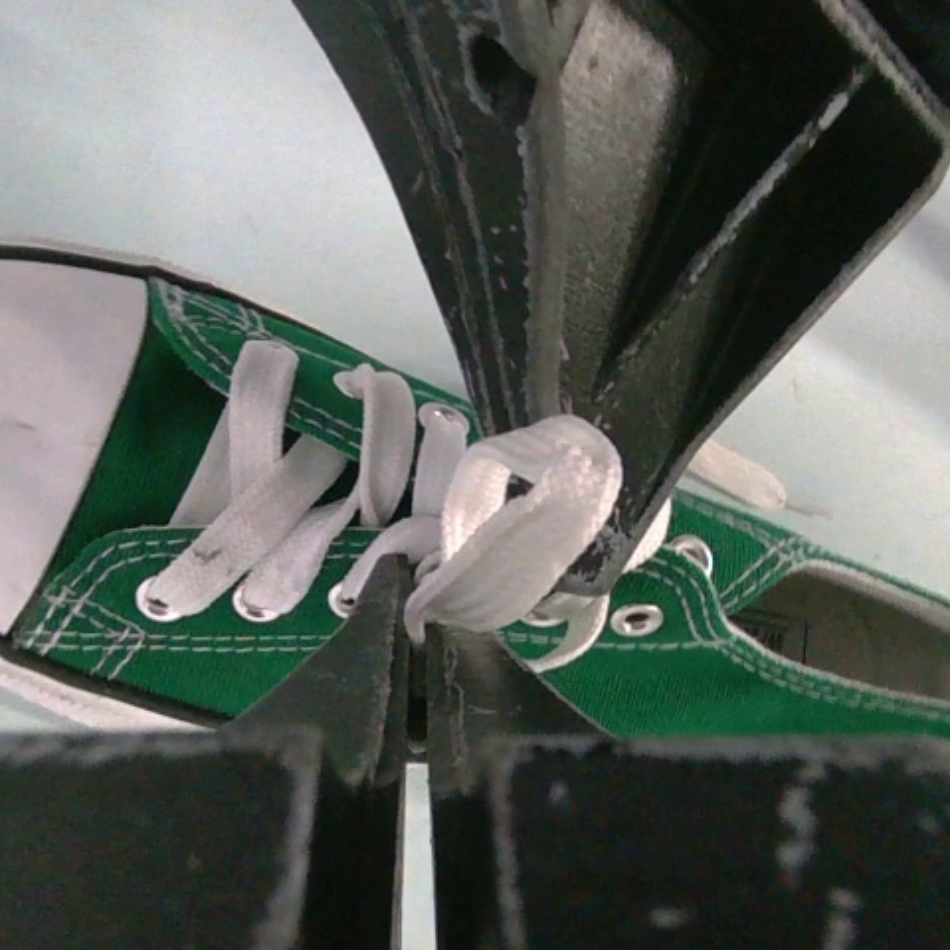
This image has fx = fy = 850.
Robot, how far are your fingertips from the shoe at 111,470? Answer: 5.9 cm, roughly.
